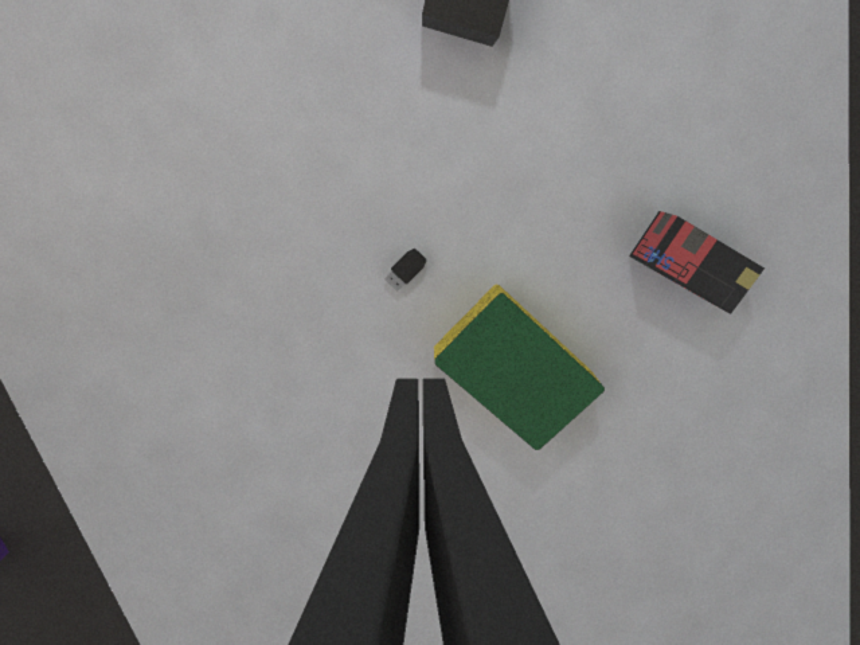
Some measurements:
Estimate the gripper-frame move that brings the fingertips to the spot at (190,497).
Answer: The fingertips need to go 203 millimetres left, 235 millimetres down and 291 millimetres forward.
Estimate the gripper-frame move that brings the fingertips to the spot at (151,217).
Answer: The fingertips need to go 199 millimetres left, 10 millimetres up and 294 millimetres forward.
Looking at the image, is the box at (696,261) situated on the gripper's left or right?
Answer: Right, as far as I can tell.
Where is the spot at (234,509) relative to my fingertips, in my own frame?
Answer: You'd move 165 millimetres left, 248 millimetres down and 291 millimetres forward.
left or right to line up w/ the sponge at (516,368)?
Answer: Going by the photo, right.
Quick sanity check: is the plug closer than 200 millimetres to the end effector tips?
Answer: no
